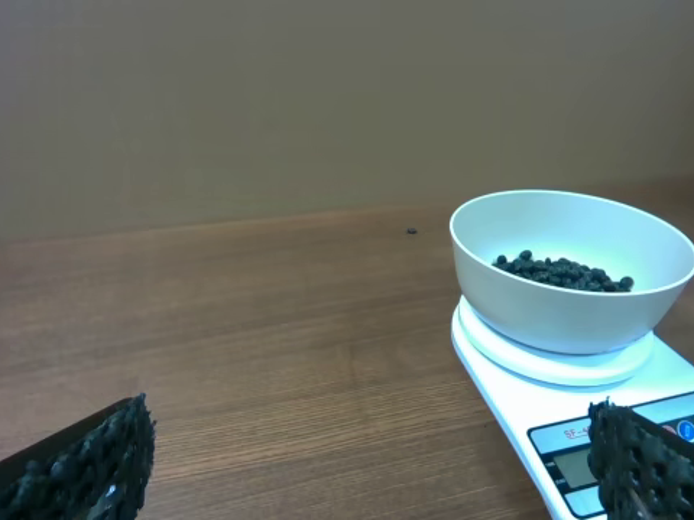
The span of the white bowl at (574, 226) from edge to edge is 13 cm.
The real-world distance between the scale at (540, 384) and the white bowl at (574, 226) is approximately 16 cm.
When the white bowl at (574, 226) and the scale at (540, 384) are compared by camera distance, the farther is the white bowl.
